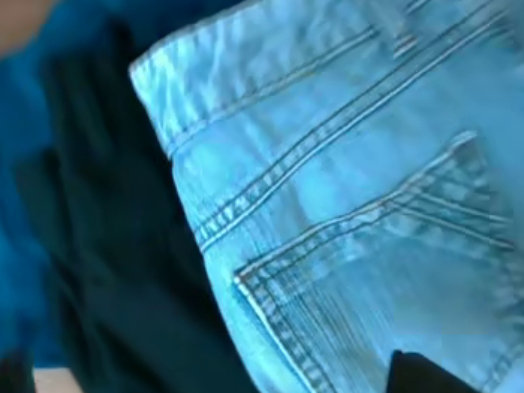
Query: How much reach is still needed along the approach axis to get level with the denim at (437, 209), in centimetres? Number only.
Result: 13.1
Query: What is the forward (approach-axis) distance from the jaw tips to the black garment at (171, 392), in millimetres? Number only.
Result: 95
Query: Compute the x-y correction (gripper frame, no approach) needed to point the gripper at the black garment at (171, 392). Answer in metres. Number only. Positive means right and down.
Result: -0.024, 0.105
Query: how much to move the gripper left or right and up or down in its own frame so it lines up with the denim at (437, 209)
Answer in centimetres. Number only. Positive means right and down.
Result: 10.0, 2.8
